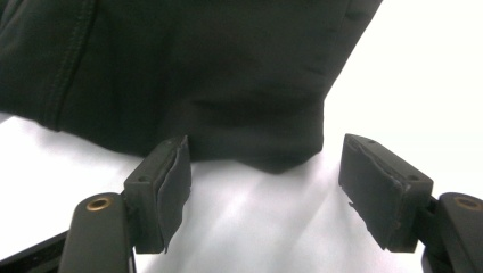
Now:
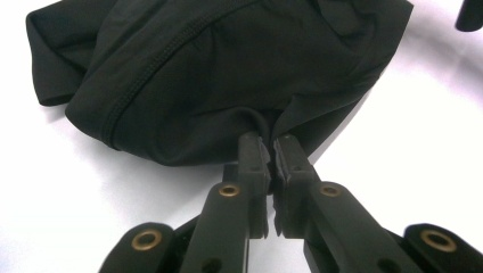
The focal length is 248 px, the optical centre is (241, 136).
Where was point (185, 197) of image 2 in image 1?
hidden
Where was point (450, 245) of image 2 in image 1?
on the gripper
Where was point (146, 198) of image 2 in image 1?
hidden
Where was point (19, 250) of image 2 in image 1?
out of view
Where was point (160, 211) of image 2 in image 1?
hidden
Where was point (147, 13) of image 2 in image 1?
out of view
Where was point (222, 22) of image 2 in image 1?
out of view
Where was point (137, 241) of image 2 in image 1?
on the gripper
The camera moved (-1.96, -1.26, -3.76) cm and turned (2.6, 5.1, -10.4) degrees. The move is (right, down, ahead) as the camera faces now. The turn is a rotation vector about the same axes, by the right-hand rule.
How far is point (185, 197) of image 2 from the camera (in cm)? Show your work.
Match in image 1: hidden, so can't triangulate
Estimated depth ≈ 14.1 cm
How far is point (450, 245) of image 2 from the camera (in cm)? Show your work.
Match in image 1: it moves with the camera, so can't triangulate
Estimated depth ≈ 5.4 cm
